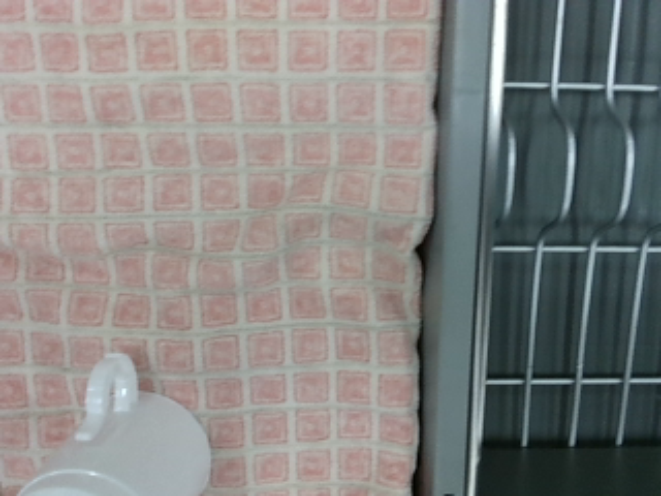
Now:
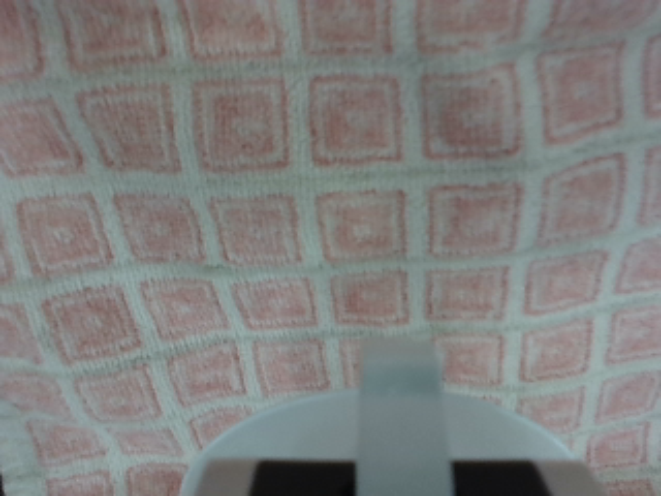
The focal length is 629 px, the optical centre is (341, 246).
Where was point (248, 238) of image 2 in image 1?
[81, 356]
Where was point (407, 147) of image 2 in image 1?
[149, 323]
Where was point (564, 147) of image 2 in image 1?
[211, 330]
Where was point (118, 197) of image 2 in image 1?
[31, 333]
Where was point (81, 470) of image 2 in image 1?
out of view
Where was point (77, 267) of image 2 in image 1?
[5, 363]
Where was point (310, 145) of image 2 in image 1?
[112, 318]
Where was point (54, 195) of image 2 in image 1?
[4, 329]
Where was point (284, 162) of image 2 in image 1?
[100, 324]
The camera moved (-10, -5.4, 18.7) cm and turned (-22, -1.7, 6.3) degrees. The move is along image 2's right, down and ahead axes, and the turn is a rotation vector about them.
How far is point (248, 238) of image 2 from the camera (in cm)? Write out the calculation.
Match in image 1: (81, 356)
Lens distortion: small
Corrected for the turn = (81, 356) rotated by (22, 1.7, -6.3) degrees = (103, 139)
Disparity in x = 103 − 248 = -145 px
Pixels from centre = 103 − 341 = -238 px
Depth = (focal length × move right − pixels from centre × move ahead) / disparity = (629 × (-10) − (-238) × 18.7) / (-145) = (-6290 − (-4450.6)) / (-145) = -1839.4 / (-145) = 12.7 cm
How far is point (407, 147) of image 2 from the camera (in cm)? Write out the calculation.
Match in image 1: (149, 323)
Lens distortion: small
Corrected for the turn = (149, 323) rotated by (22, 1.7, -6.3) degrees = (162, 98)
Disparity in x = 162 − 407 = -245 px
Pixels from centre = 162 − 341 = -179 px
Depth = (focal length × move right − pixels from centre × move ahead) / disparity = (629 × (-10) − (-179) × 18.7) / (-245) = (-6290 − (-3347.3)) / (-245) = -2942.7 / (-245) = 12.0 cm
